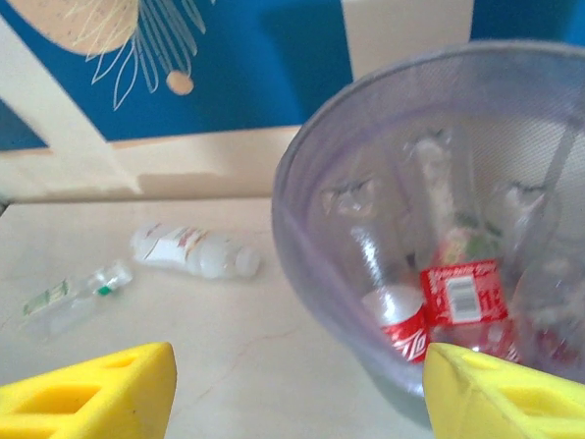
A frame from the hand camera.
The depth of the point at <107, 149> is 65 centimetres.
Comparing the point at <99, 202> and the point at <127, 71>, the smaller distance from the camera belongs to the point at <127, 71>.
As the crow flies, the point at <107, 149> to the point at <108, 111> is 9 centimetres.
Looking at the point at <122, 22> and the point at <570, 241>, what sits nearer the lens is the point at <570, 241>.
